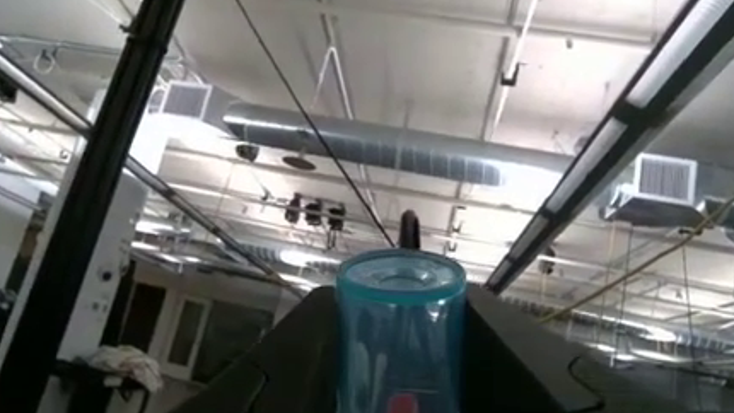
1. Seen from the camera, which is farther off, the spot at column 622, row 217 or the spot at column 318, row 183? Tell me briefly.
It would be the spot at column 318, row 183.
2. Which is nearer to us in this shot, the spot at column 258, row 106 or the spot at column 273, row 279? Tell me briefly.
Pretty sure it's the spot at column 258, row 106.
3. How far is the spot at column 622, row 217 away from the spot at column 273, row 279? Tell me briefly.
Approximately 2.75 m.
4. Give me the depth of the spot at column 342, row 94. Tell me briefly.
Somewhere near 3.64 m.
5. Out of the spot at column 480, row 205 and the spot at column 393, row 4, which one is the farther away? Tell me briefly.
Probably the spot at column 480, row 205.
6. Quick check: how far is the spot at column 342, row 94 from the spot at column 318, row 183? Tell me briefly.
Close to 1.36 m.
